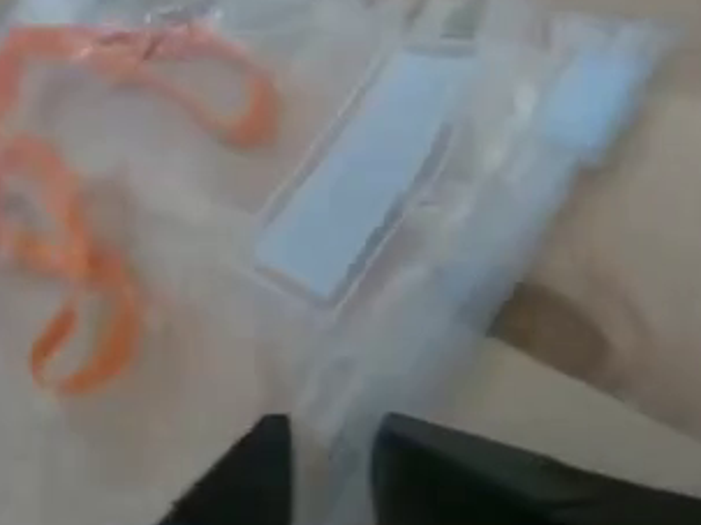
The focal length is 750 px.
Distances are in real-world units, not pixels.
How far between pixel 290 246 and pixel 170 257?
27mm

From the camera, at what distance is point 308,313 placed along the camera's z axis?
127mm

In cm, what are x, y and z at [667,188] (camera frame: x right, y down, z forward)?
(4.4, -1.0, 11.1)

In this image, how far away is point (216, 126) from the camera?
15.4cm

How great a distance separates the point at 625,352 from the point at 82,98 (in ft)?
0.441

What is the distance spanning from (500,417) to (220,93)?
8.9cm

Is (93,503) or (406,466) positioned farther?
(93,503)

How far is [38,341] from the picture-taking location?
0.152 m

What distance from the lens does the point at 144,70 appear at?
0.170 meters

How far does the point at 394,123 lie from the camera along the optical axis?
0.443ft

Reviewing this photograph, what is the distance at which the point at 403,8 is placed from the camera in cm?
14.4

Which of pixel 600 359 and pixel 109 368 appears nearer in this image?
pixel 600 359

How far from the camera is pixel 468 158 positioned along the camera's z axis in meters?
0.126

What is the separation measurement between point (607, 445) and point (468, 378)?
2.1cm

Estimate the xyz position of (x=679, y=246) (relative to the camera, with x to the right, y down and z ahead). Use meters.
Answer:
(0.044, -0.002, 0.107)

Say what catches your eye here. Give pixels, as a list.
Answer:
- clear plastic bag [207,169]

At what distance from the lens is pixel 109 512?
12.8 cm
